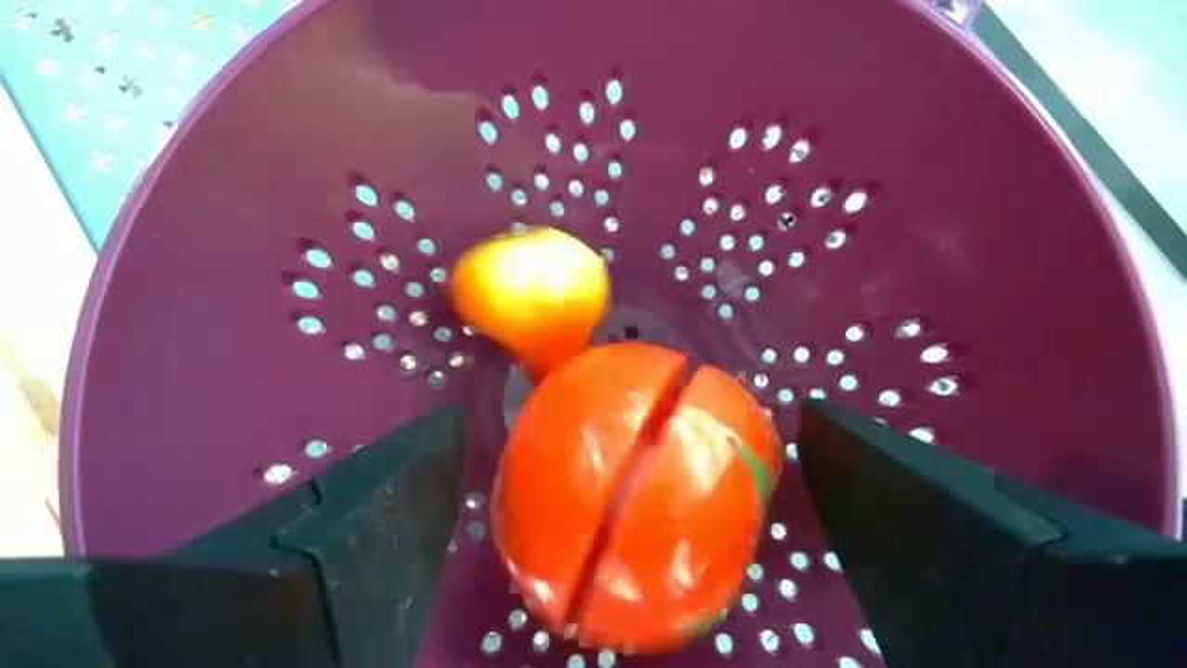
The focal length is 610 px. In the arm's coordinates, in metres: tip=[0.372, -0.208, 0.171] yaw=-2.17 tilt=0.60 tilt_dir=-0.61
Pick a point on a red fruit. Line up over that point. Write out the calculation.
Red fruit: pixel (631, 492)
Where the gripper would land: (649, 434)
Gap right in the picture ≈ -0.005 m
Gap up in the picture ≈ -0.009 m
Picture right, in the arm's axes = (cos(yaw), sin(yaw)) = (cos(-2.17), sin(-2.17)) = (-0.564, -0.826)
Picture up, in the arm's axes = (-sin(yaw), cos(yaw)) = (0.826, -0.564)
Move = gap right × picture right + gap up × picture up = -0.005 × (-0.564, -0.826) + (-0.009) × (0.826, -0.564) = (-0.005, 0.009) m
New position = tip + move = (0.372, -0.208) + (-0.005, 0.009) = (0.367, -0.199) m
Distance to move = √((-0.005)² + 0.009²) = 0.010 m
Lined up to begin with (within 0.02 m)? 0.010 < 0.02, so yes
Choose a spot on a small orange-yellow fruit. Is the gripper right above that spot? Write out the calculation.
Small orange-yellow fruit: pixel (533, 294)
Where the gripper would land: (649, 434)
Gap right in the picture ≈ -0.022 m
Gap up in the picture ≈ 0.029 m
Picture right, in the arm's axes = (cos(yaw), sin(yaw)) = (cos(-2.17), sin(-2.17)) = (-0.564, -0.826)
Picture up, in the arm's axes = (-sin(yaw), cos(yaw)) = (0.826, -0.564)
Move = gap right × picture right + gap up × picture up = -0.022 × (-0.564, -0.826) + 0.029 × (0.826, -0.564) = (0.036, 0.002) m
New position = tip + move = (0.372, -0.208) + (0.036, 0.002) = (0.408, -0.206) m
Distance to move = √(0.036² + 0.002²) = 0.036 m
Lined up (within 0.02 m)? 0.036 ≥ 0.02, so no
